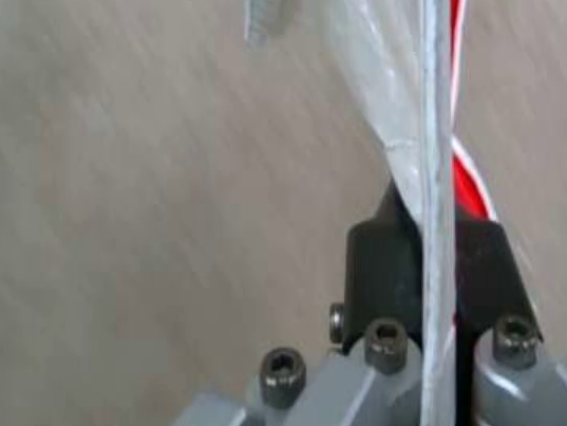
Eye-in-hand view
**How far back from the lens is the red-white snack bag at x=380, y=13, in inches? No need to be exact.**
I'd say 5 in.

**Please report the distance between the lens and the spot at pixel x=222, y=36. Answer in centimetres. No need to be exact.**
I'd say 32 cm.

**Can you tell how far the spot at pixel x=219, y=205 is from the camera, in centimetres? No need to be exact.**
It's roughly 28 cm from the lens.

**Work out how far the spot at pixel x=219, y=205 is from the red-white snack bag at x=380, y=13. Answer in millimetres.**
The distance is about 169 mm.

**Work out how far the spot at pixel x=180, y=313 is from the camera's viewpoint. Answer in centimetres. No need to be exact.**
The camera is 26 cm from the spot at pixel x=180, y=313.

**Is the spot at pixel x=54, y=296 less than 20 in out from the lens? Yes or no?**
Yes.

